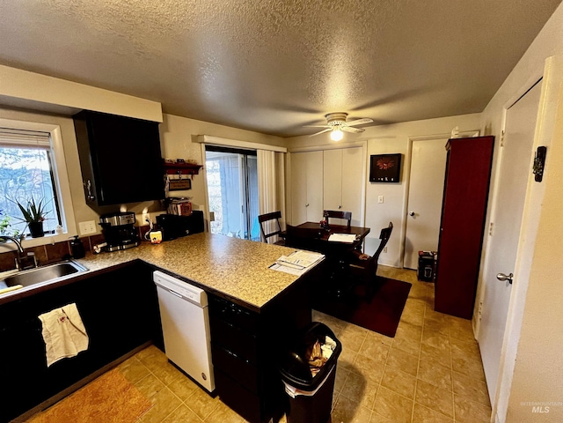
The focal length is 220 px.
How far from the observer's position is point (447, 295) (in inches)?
91.6

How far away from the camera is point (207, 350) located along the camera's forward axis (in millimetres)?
1416

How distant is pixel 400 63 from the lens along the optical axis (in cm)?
148

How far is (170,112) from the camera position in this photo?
2.51 m

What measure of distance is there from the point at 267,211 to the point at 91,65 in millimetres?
2930

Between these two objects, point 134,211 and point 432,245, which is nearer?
point 134,211

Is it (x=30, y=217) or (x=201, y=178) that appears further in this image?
(x=201, y=178)

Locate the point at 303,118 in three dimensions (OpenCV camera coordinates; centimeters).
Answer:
(29, -119, 288)

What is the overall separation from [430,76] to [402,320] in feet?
7.32

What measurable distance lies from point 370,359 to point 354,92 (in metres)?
2.29

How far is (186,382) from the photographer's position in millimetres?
1665

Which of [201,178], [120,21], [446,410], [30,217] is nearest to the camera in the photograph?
[120,21]

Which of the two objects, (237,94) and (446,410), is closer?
(446,410)

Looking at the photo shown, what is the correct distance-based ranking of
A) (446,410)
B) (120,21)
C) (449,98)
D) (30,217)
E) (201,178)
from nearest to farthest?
(120,21) → (446,410) → (30,217) → (449,98) → (201,178)

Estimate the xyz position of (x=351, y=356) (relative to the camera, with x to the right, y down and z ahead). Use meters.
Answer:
(0.59, 1.22, 1.88)

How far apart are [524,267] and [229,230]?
346 centimetres

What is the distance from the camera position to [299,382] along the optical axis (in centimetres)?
111

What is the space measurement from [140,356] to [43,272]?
1017 millimetres

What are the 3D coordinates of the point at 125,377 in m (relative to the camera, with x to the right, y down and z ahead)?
(-1.20, 1.28, 1.72)

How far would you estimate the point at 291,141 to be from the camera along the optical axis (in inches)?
173

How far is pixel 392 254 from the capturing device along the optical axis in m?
3.59

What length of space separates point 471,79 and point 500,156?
0.65 metres

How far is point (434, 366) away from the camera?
175 centimetres
